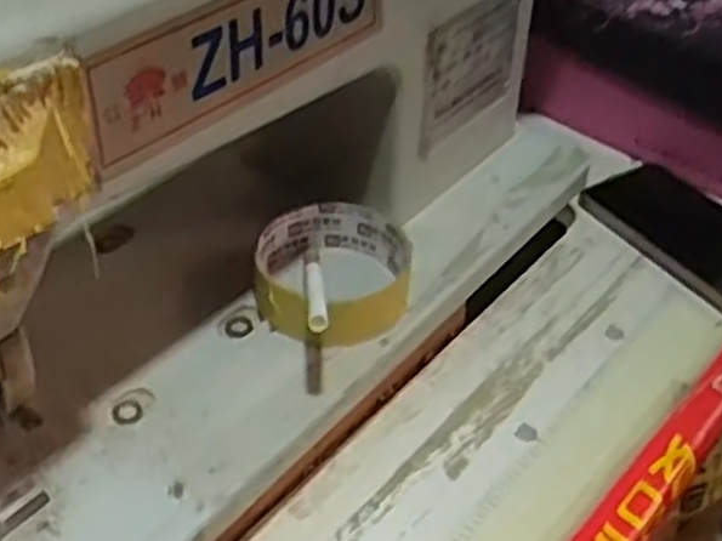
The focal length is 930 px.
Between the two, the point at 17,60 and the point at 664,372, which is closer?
the point at 17,60

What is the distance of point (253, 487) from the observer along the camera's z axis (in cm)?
41.3

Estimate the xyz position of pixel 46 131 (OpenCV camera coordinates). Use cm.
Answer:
(-10.1, -4.5, 29.6)

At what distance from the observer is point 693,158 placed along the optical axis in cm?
70.4

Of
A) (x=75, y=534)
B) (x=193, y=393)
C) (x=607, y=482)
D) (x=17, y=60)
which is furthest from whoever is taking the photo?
(x=607, y=482)

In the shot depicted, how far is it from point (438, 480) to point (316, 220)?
0.16 meters

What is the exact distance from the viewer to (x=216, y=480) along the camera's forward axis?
404 millimetres

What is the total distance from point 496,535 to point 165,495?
0.541 ft

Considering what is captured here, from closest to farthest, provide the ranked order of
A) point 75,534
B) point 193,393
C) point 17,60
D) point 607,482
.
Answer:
1. point 17,60
2. point 75,534
3. point 193,393
4. point 607,482

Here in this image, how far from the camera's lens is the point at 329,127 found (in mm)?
514

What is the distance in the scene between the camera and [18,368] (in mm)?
369

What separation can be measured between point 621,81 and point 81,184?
1.588 ft

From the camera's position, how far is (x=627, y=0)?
2.252ft

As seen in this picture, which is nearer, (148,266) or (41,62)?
(41,62)

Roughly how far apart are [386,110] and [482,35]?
0.09 meters

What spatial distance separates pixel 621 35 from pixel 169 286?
38.3 centimetres

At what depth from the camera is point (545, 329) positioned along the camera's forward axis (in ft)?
1.84

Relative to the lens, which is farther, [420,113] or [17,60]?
[420,113]

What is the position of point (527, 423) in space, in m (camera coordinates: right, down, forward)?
(0.090, 0.083, 0.509)

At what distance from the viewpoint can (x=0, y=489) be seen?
0.39 metres

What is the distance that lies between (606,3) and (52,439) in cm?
50.0

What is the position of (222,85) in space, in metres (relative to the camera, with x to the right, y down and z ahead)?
(-0.055, -0.074, 0.371)

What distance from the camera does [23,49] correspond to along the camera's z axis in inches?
11.39
